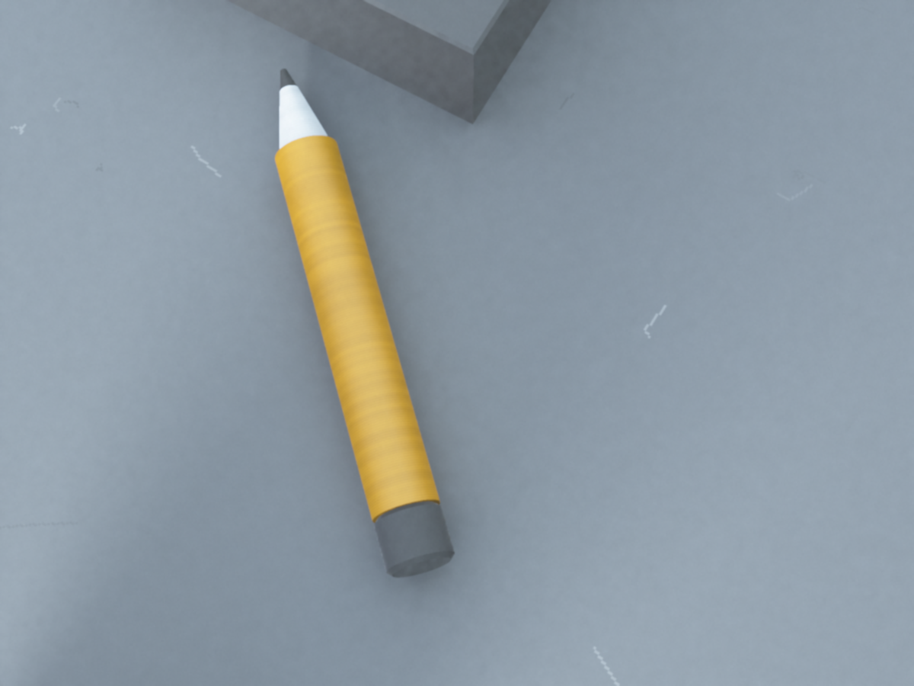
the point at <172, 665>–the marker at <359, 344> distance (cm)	7.4
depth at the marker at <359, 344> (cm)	28.9
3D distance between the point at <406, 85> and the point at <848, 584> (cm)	14.5
